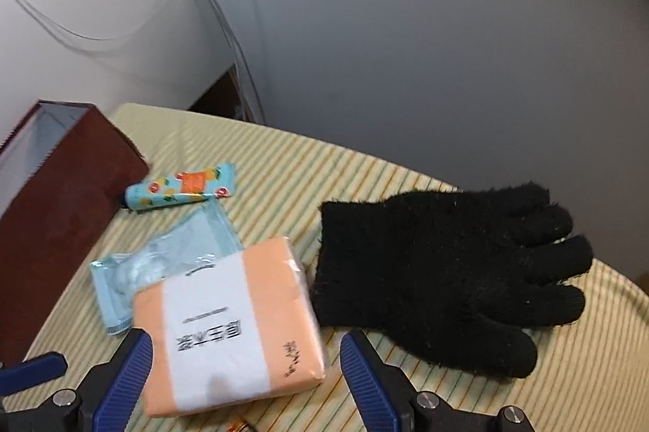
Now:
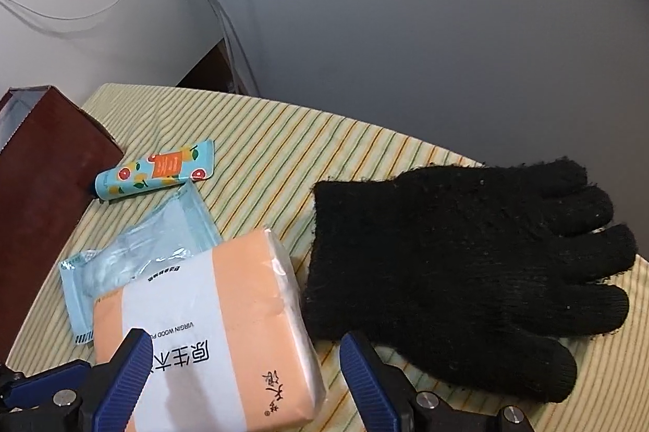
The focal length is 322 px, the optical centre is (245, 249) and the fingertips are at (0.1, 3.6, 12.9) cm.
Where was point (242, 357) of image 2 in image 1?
[267, 332]
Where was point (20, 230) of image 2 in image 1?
[49, 233]
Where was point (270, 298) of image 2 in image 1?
[289, 288]
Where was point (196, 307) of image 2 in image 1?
[230, 295]
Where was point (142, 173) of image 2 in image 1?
[170, 188]
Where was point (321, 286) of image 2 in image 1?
[326, 282]
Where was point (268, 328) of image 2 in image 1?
[287, 310]
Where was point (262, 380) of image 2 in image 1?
[283, 349]
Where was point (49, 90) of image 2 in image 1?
[91, 108]
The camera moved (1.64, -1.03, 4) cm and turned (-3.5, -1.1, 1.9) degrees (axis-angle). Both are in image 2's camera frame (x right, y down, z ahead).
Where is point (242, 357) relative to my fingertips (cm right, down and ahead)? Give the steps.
Same point in image 1: (267, 332)
Lens distortion: small
Without the rotation = (267, 332) rotated by (3.5, 1.1, -1.9) degrees = (275, 311)
Parallax in y = 311 - 357 = -46 px
Pixels from centre = 311 - 249 = 62 px
Depth = (focal length * move down - pixels from centre * move ahead) / parallax = (322 * (-1.03) - 62 * 4) / (-46) = (-331.66 - 248) / (-46) = -579.66 / (-46) = 12.6 cm
Right of the camera: about -0.1 cm
Down from the camera: about 4.4 cm
From the fingertips = (right, down, depth) - fingertips = (-0.1, 4.4, 12.6) - (0.1, 3.6, 12.9) = (-0.2, 0.8, -0.3) cm
Would closing now pinch that exact spot? yes
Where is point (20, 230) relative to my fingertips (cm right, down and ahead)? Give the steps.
Same point in image 1: (49, 233)
Lens distortion: too large to triangulate
Estimated depth: about 21.7 cm
Right of the camera: about -18.5 cm
Down from the camera: about -1.5 cm
From the fingertips = (right, down, depth) - fingertips = (-18.5, -1.5, 21.7) - (0.1, 3.6, 12.9) = (-18.6, -5.1, 8.8) cm
Would closing now pinch that exact spot? no
